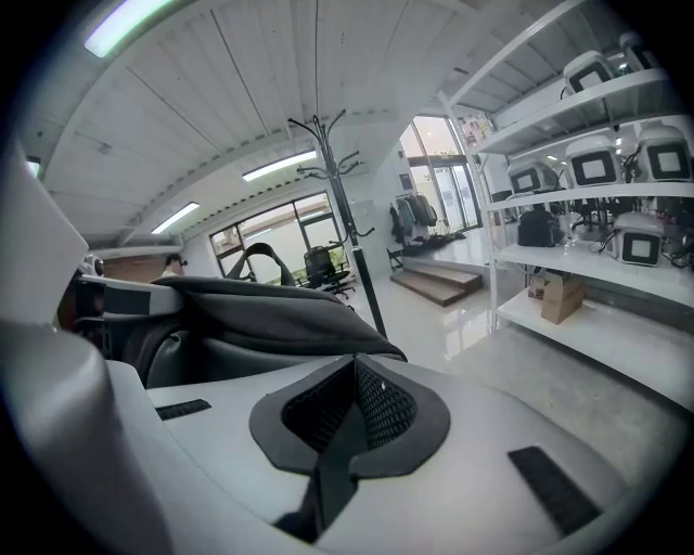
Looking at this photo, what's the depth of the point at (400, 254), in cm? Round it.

409 centimeters

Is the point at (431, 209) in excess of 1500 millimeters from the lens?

yes

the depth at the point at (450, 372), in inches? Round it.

38 inches

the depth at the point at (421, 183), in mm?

4119 millimeters

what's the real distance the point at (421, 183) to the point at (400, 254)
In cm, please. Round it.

220 centimeters

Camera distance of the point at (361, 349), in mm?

126 millimeters

